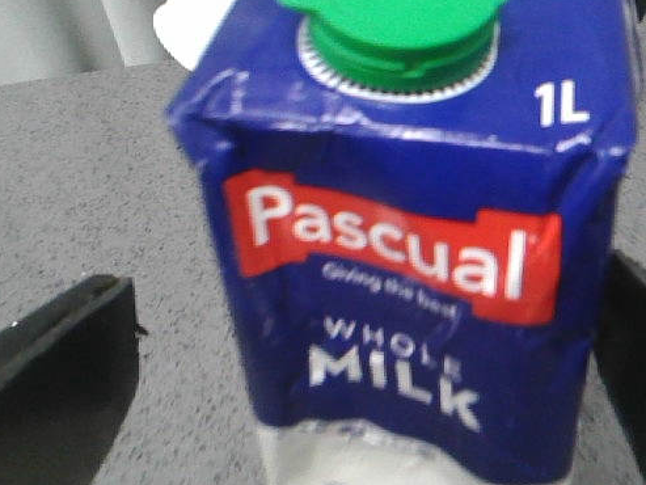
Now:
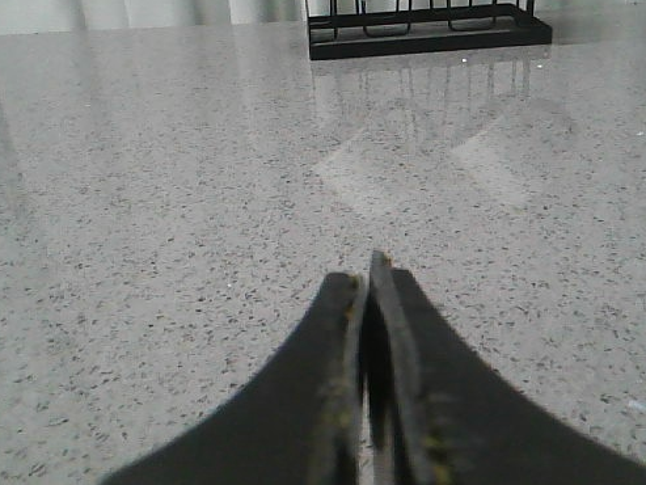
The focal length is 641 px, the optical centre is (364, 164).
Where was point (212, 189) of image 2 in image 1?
out of view
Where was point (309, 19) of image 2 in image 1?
hidden
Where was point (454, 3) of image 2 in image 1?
hidden
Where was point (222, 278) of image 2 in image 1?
out of view
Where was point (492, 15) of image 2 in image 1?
hidden
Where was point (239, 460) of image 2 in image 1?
on the gripper
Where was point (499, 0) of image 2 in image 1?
hidden
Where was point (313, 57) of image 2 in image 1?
hidden
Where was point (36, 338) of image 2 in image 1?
out of view
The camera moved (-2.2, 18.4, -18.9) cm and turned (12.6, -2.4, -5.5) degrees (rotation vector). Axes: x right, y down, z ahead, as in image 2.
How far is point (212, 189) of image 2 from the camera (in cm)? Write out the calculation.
Same point in image 1: out of view, so can't triangulate
Estimated depth ≈ 35.2 cm
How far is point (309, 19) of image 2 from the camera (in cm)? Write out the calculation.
Same point in image 1: hidden, so can't triangulate
Estimated depth ≈ 68.7 cm
